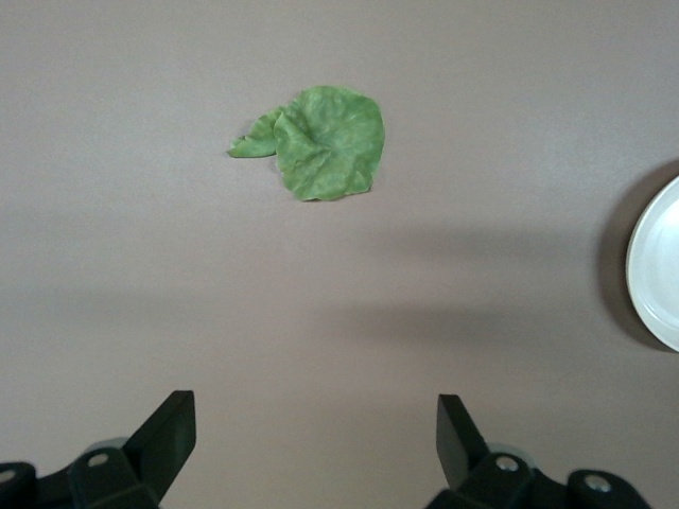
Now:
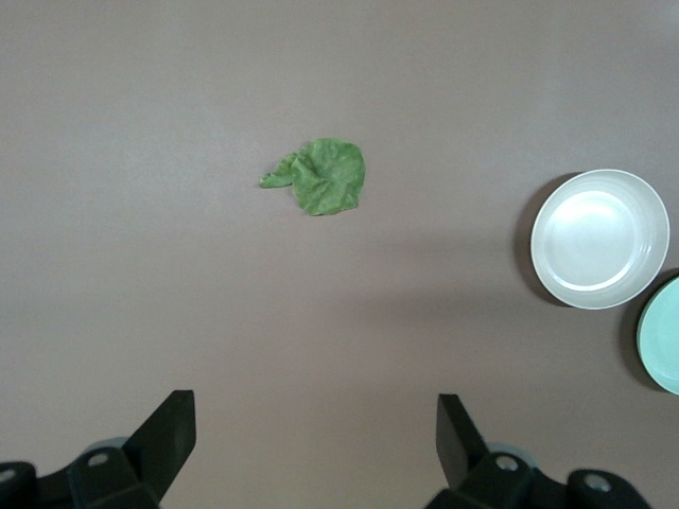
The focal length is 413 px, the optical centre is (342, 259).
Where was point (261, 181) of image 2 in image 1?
[231, 148]
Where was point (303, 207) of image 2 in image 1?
[291, 188]
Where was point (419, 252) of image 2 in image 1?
[457, 262]
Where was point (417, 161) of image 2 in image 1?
[462, 127]
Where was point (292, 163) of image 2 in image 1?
[275, 122]
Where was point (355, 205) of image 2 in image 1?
[368, 188]
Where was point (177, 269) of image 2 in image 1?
[113, 268]
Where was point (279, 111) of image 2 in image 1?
[262, 45]
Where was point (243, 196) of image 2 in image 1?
[206, 168]
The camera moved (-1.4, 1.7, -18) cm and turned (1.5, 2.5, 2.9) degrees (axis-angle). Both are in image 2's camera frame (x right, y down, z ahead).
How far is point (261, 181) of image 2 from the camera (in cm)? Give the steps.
Match in image 1: (231, 148)
Lens distortion: small
Without the rotation = (231, 148) rotated by (-1.5, -2.5, -2.9) degrees = (207, 164)
Parallax in x = 207 - 261 = -54 px
Pixels from centre = 207 - 342 = -135 px
Depth = (focal length * move right - pixels from centre * move ahead) / parallax = (413 * (-1.4) - (-135) * (-18)) / (-54) = (-578.2 - 2430) / (-54) = -3008.2 / (-54) = 55.7 cm
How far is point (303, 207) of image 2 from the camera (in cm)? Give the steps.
Match in image 1: (291, 188)
Lens distortion: small
Without the rotation = (291, 188) rotated by (-1.5, -2.5, -2.9) degrees = (270, 202)
Parallax in x = 270 - 303 = -33 px
Pixels from centre = 270 - 342 = -72 px
Depth = (focal length * move right - pixels from centre * move ahead) / parallax = (413 * (-1.4) - (-72) * (-18)) / (-33) = (-578.2 - 1296) / (-33) = -1874.2 / (-33) = 56.8 cm
